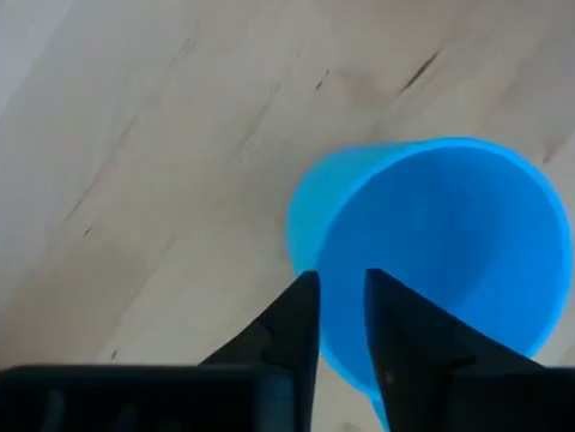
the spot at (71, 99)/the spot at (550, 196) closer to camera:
The spot at (550, 196)
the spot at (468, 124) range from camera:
20.4 cm
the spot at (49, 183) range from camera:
18.1 cm
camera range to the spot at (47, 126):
17.6 cm
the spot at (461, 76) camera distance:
19.8 cm
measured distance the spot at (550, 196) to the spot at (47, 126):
20.2 cm
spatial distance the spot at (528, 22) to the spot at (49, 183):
25.1 cm
